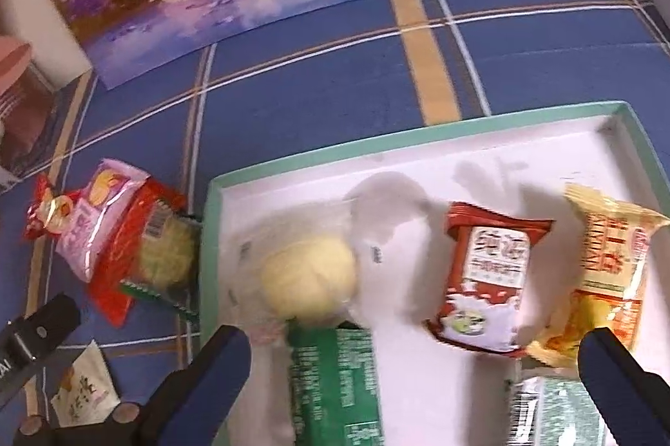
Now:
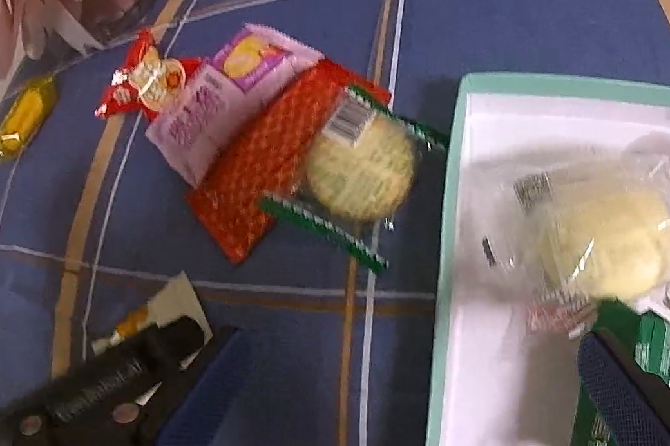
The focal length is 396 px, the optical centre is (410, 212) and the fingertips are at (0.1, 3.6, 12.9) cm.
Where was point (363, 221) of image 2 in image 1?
[172, 289]
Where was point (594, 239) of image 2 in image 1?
[271, 281]
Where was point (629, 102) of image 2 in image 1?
[338, 160]
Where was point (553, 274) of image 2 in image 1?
[260, 308]
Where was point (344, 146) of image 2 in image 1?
[155, 243]
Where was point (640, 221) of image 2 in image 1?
[305, 262]
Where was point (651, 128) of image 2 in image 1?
[370, 172]
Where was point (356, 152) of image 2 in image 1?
[161, 246]
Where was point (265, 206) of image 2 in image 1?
[124, 289]
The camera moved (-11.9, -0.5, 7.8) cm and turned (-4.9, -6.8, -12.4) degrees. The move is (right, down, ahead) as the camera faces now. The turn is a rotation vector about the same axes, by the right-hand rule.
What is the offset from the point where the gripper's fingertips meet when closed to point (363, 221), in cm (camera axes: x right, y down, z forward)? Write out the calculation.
Same point in image 1: (172, 289)
Lens distortion: too large to triangulate
Estimated depth ~ 17.6 cm
Right of the camera = (x - centre x) * depth / focal length = (363 - 410) * 17.6 / 396 = -2.1 cm
Down from the camera = (y - centre y) * depth / focal length = (221 - 212) * 17.6 / 396 = 0.4 cm
From the fingertips = (right, down, depth) - fingertips = (-2.1, 0.4, 17.6) - (0.1, 3.6, 12.9) = (-2.2, -3.2, 4.7) cm
Is that point where the fingertips would close? no
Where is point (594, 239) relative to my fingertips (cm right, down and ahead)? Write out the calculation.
Same point in image 1: (271, 281)
Lens distortion: too large to triangulate
Estimated depth ~ 12.8 cm
Right of the camera ~ 6.5 cm
Down from the camera ~ 0.9 cm
From the fingertips = (right, down, depth) - fingertips = (6.5, 0.9, 12.8) - (0.1, 3.6, 12.9) = (6.4, -2.7, -0.1) cm
Is that point where the fingertips would close? no
